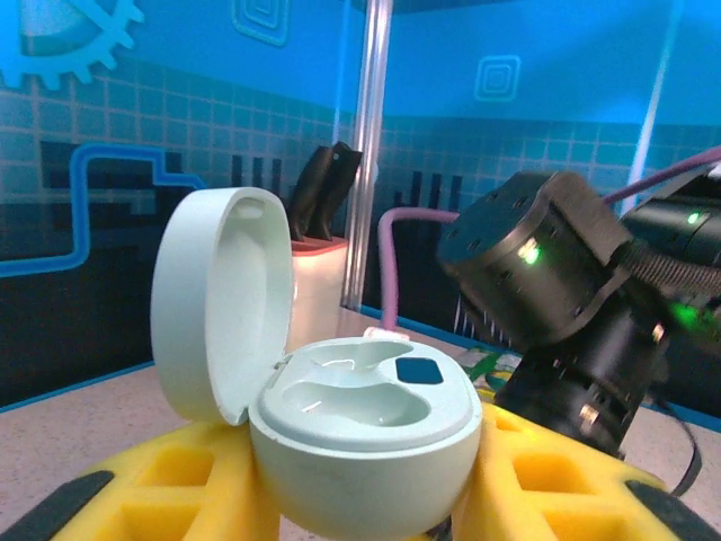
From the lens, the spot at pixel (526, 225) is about 177 millimeters away.
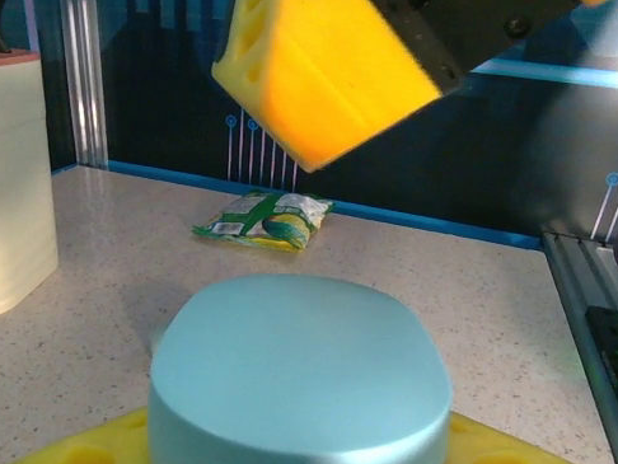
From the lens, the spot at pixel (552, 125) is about 646 millimeters away.
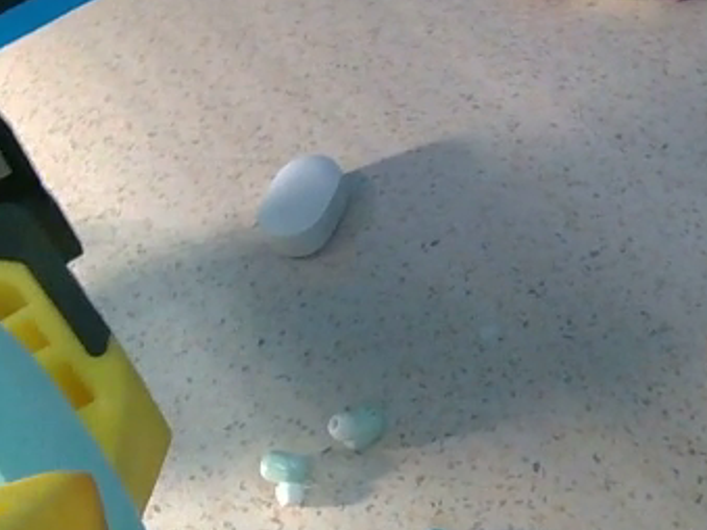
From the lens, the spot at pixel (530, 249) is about 426 millimeters away.
